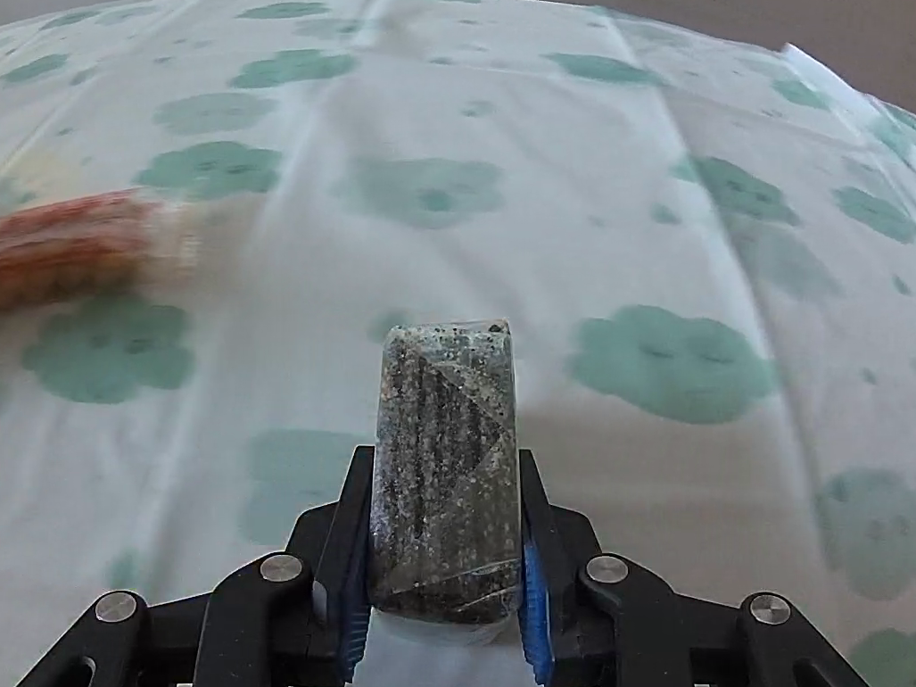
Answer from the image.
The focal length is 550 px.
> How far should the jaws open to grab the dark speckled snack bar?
2.6 cm.
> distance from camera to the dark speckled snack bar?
9.7 cm.
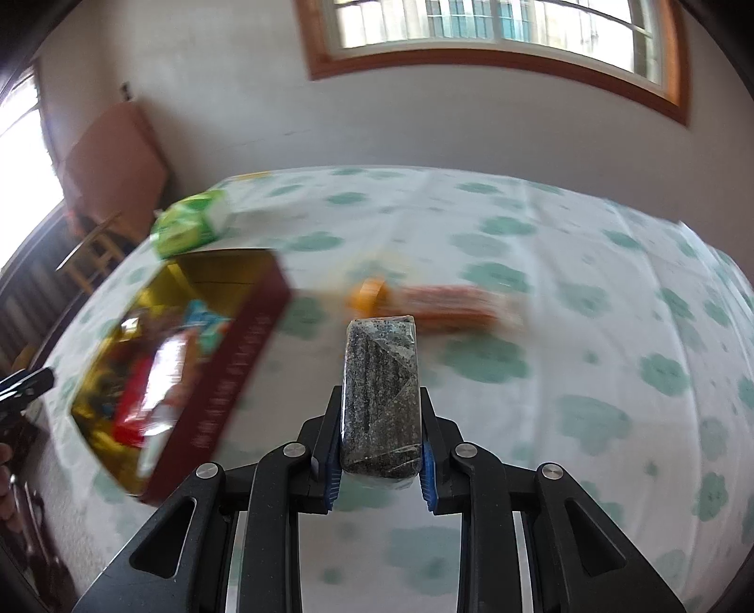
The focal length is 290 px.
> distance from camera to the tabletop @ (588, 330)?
20.3 cm.
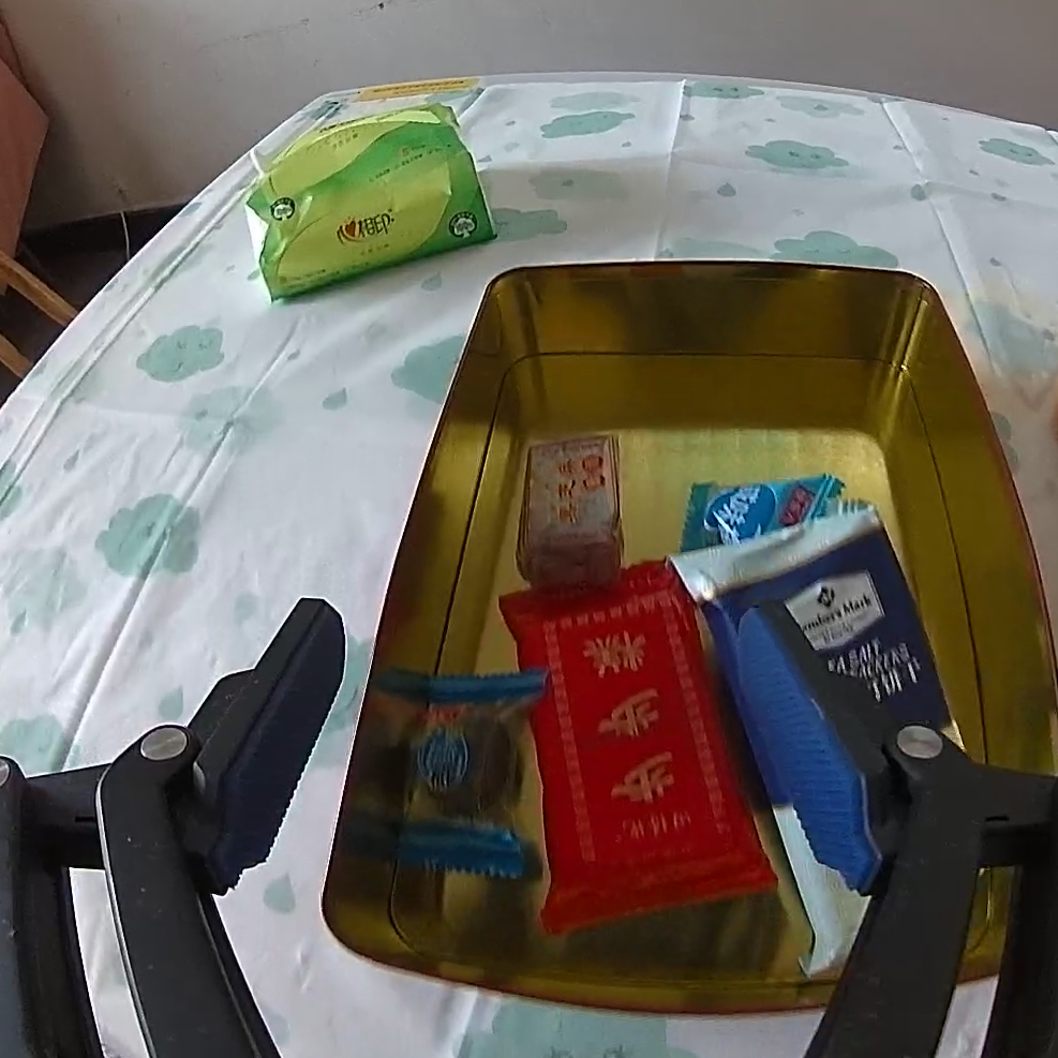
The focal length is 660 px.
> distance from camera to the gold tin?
25.6 cm.
